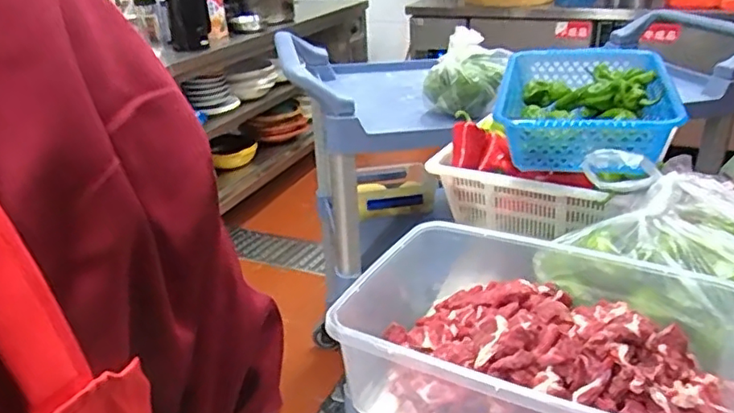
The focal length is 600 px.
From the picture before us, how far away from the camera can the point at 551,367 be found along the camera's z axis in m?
0.500

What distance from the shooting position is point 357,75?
1.509 m

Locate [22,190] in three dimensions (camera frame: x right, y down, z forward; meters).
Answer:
(-0.096, -0.004, 0.170)

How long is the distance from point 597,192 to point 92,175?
0.671 m

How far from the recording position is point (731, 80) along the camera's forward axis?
1.247 metres

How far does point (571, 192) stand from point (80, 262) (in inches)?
26.82

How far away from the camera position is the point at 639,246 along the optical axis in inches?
24.00

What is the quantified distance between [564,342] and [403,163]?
3.730 ft

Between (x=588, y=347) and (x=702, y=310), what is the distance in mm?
141

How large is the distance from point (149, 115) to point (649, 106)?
711 millimetres

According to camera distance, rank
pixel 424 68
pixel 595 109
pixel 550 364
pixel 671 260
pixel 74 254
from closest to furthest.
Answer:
pixel 74 254, pixel 550 364, pixel 671 260, pixel 595 109, pixel 424 68

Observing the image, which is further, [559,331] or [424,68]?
[424,68]

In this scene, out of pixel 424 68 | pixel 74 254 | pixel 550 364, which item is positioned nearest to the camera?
pixel 74 254

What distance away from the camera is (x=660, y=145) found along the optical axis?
68.7cm

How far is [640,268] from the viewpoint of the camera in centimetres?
58.5

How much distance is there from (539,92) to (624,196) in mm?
261

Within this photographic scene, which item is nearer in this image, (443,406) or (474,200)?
(443,406)

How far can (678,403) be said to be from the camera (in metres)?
0.487

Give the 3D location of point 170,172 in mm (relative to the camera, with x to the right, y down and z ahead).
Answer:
(-73, -12, 226)

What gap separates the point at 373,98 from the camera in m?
1.478

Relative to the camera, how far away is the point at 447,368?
45.2cm

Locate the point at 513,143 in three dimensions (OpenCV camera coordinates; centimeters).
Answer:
(17.7, -7.6, 72.9)

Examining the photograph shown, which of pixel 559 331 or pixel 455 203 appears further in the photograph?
pixel 455 203
